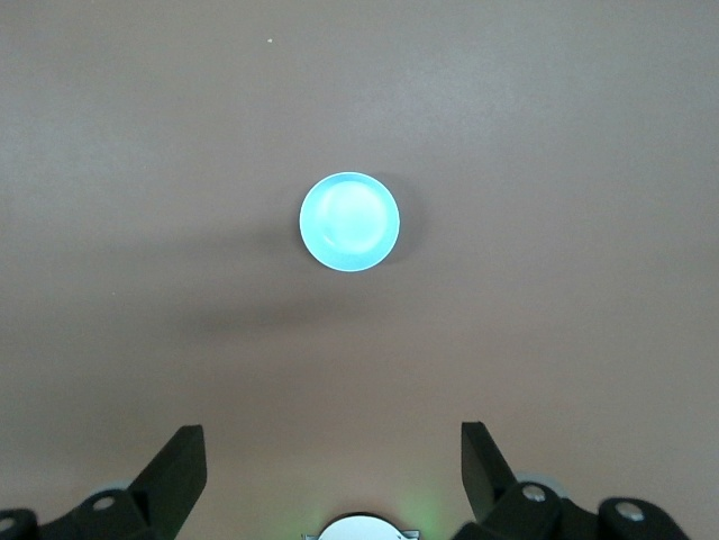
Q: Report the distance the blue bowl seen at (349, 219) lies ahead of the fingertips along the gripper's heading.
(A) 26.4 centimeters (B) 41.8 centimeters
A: (B)
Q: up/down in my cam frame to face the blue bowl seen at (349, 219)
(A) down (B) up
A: (B)
